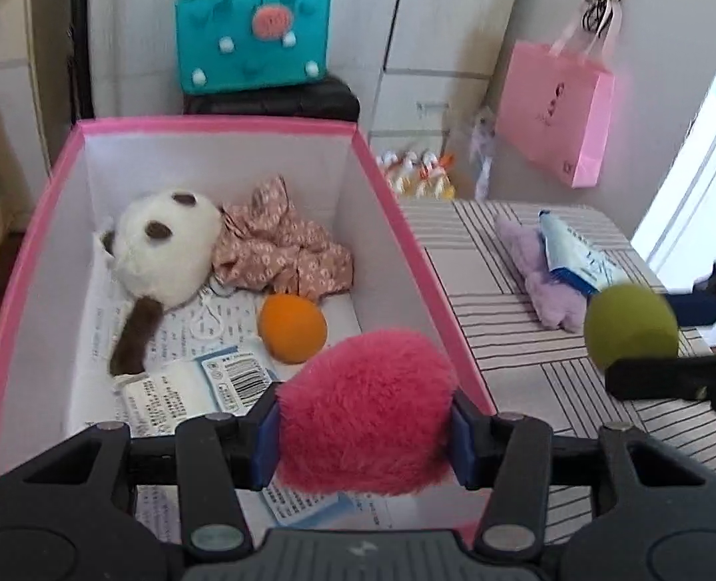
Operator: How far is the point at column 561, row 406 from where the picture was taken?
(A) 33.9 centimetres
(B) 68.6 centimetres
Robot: A
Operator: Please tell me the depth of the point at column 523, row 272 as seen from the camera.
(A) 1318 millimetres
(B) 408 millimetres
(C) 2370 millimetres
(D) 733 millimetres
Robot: B
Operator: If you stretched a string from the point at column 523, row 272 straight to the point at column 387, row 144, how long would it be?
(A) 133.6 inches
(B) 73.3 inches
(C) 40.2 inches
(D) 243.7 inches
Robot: C
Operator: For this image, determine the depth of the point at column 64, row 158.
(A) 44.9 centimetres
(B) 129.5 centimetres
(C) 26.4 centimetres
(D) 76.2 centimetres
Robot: C
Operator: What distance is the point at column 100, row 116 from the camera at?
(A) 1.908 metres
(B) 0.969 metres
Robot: B
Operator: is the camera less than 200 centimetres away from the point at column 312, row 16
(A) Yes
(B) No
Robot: A
